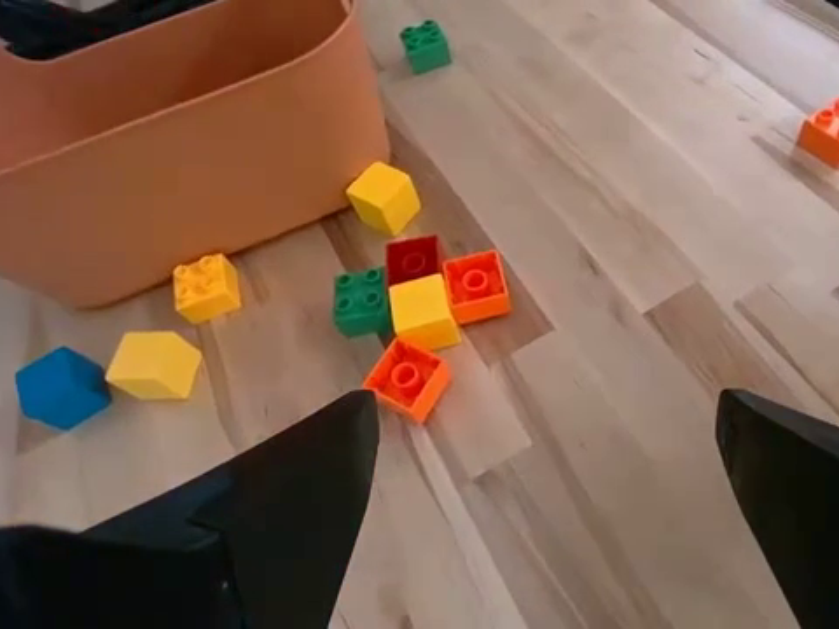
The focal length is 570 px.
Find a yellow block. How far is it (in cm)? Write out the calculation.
Position in the image: (152, 367)
Edges: (153, 332), (153, 399)
Size in pixels = 399 - 332 = 67 px
True size ≈ 3.7 cm
Distance = focal length × true size / size in pixels = 570 × 3.7 / 67 = 31.5 cm
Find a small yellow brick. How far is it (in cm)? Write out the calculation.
Position in the image: (425, 325)
Edges: (394, 323), (448, 308)
Size in pixels = √((448 - 394)² + (323 - 308)²) = 56 px
True size ≈ 2.9 cm
Distance = focal length × true size / size in pixels = 570 × 2.9 / 56 = 29.5 cm
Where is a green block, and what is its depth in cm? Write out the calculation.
Position in the image: (422, 37)
Edges: (405, 53), (447, 39)
Size in pixels = √((447 - 405)² + (53 - 39)²) = 44 px
True size ≈ 3.4 cm
Distance = focal length × true size / size in pixels = 570 × 3.4 / 44 = 44.0 cm
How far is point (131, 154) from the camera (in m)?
0.27
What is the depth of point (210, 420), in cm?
31.5
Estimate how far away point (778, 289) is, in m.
0.31
